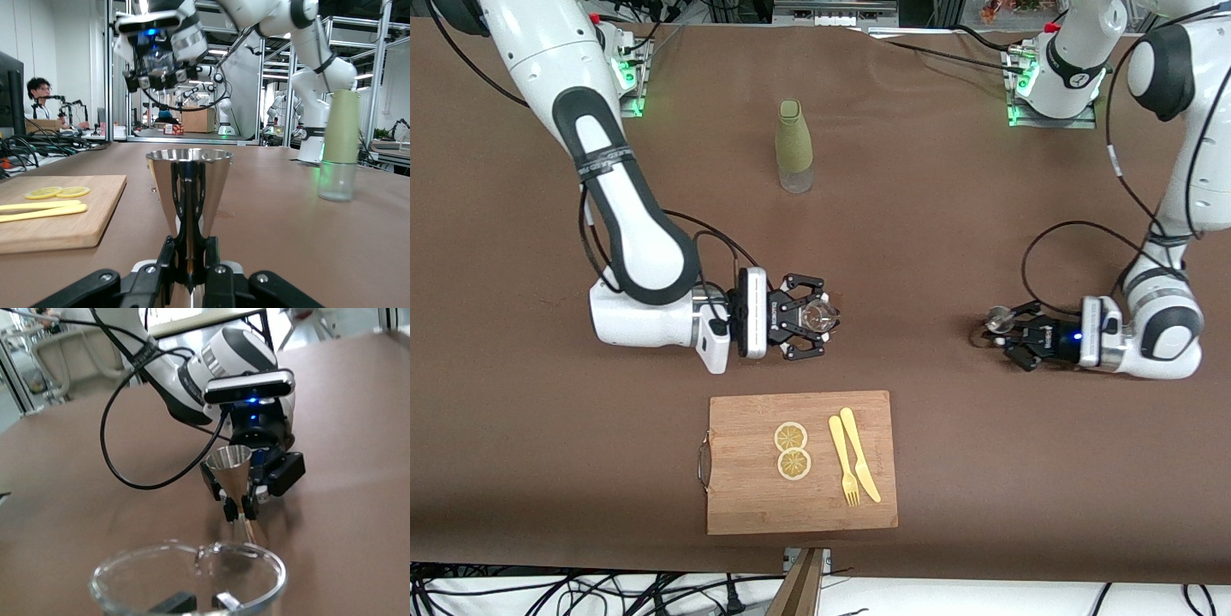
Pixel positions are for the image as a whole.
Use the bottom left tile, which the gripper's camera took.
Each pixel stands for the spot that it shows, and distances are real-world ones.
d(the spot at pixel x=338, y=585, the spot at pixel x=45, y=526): 491 millimetres.
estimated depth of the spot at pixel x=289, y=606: 137 millimetres.
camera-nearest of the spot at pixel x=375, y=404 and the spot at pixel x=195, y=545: The spot at pixel x=195, y=545.
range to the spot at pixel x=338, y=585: 420 millimetres.
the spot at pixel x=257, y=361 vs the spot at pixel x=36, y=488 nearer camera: The spot at pixel x=257, y=361.
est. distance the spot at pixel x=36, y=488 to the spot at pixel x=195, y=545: 438 millimetres.
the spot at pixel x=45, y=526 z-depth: 701 millimetres.
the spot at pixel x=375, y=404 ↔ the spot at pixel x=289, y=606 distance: 711 millimetres.
